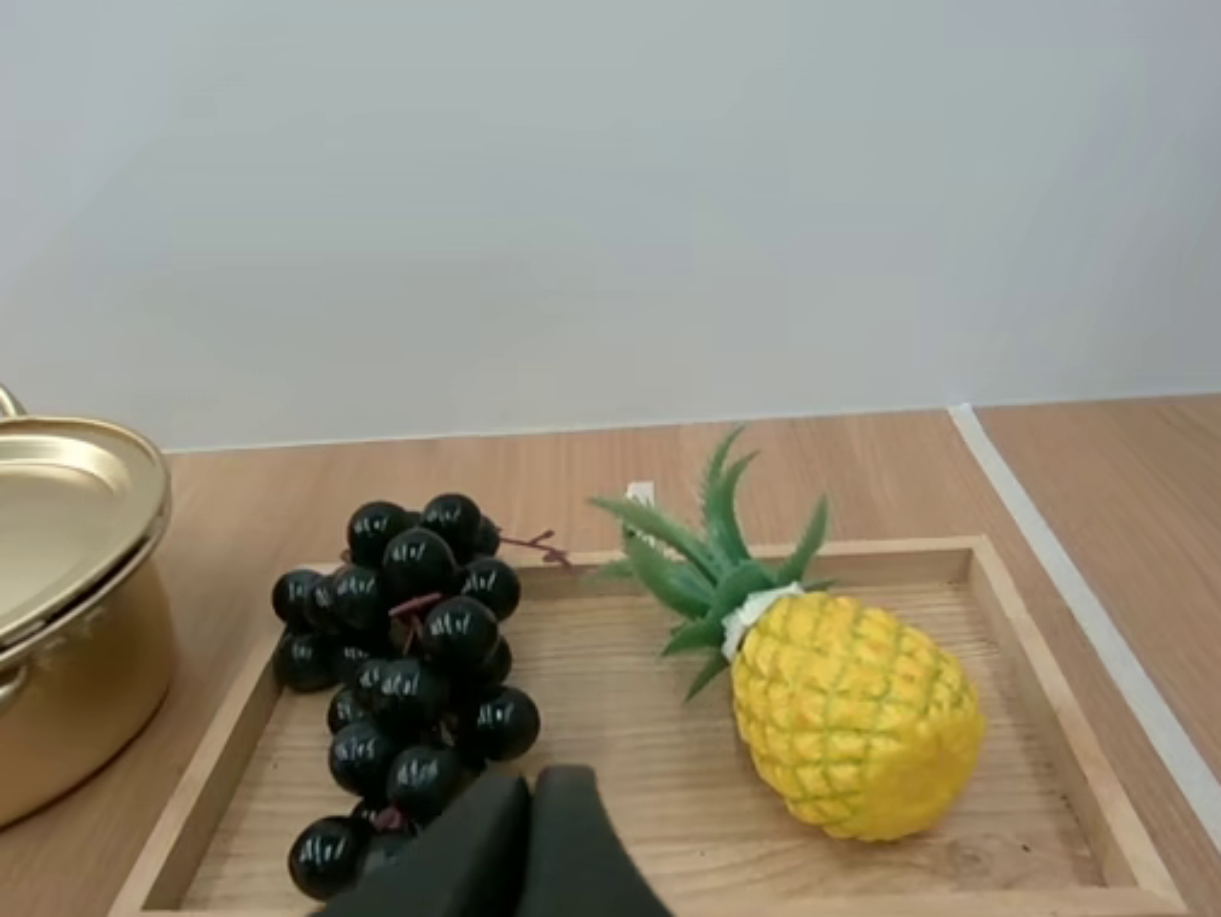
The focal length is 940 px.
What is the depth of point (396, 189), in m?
0.421
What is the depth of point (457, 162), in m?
0.415
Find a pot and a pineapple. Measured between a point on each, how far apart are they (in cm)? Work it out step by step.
Pot: pixel (15, 606), depth ≈ 26.7 cm
Pineapple: pixel (857, 715), depth ≈ 22.4 cm
Difference across the image ≈ 23.2 cm
Depth difference = 26.7 - 22.4 = 4.3 cm
Total distance = √(difference across the image² + depth difference²) = √(23.2² + 4.3²) = 23.6 cm
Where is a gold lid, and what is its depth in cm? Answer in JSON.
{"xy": [32, 503], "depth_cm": 31.5}
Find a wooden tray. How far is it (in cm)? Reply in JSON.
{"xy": [1038, 882], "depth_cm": 24.2}
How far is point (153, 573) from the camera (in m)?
0.316
